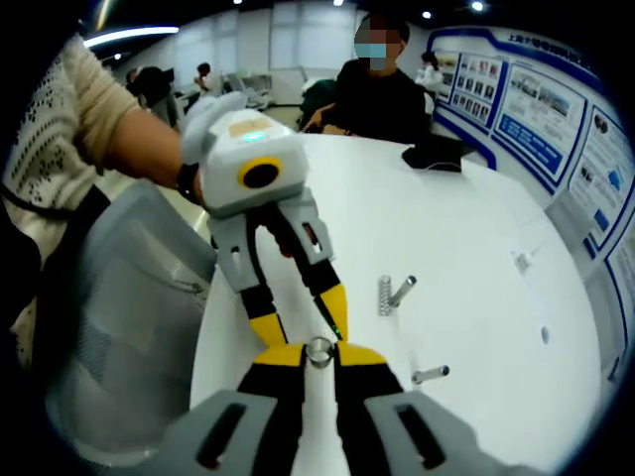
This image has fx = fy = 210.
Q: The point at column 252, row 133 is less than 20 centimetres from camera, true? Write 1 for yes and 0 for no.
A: 1
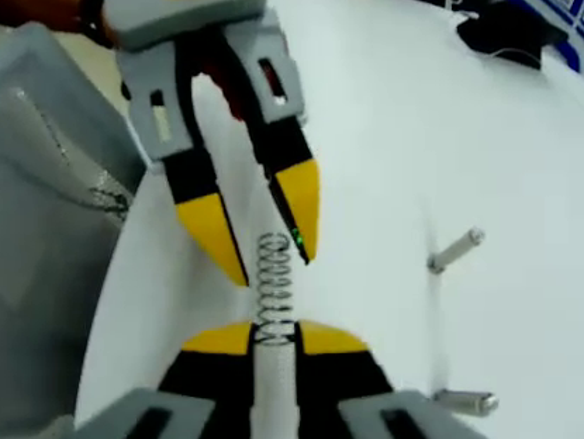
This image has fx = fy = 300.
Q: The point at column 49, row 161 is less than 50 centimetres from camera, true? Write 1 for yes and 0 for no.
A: 1
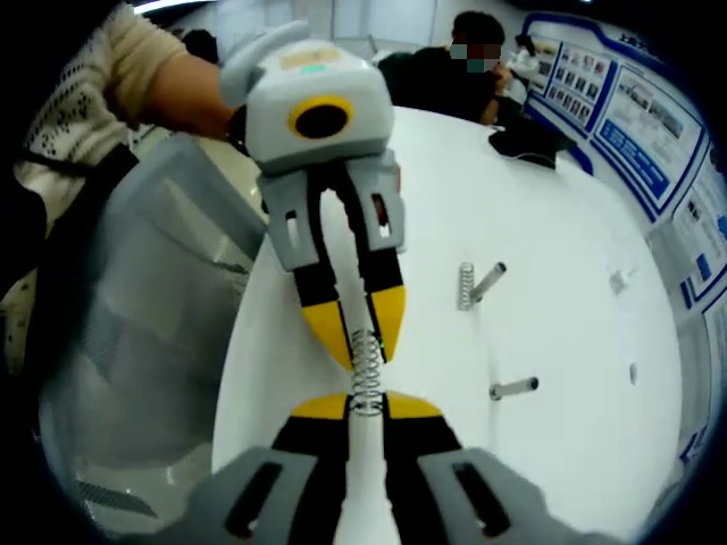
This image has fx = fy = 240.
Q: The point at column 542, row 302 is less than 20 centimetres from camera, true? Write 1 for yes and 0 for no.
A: 0
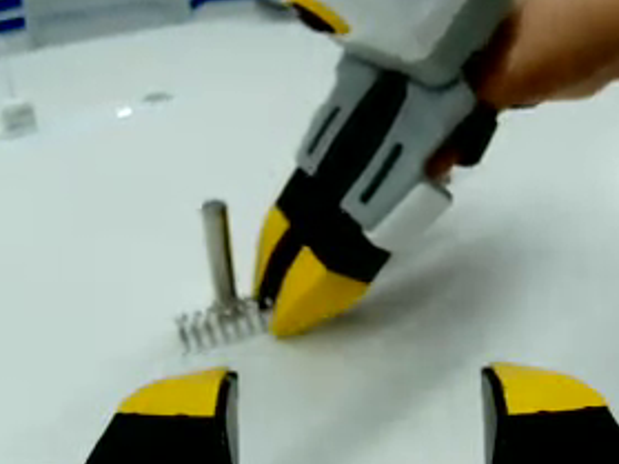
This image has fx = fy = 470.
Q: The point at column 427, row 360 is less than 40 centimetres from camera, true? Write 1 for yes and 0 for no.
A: 1
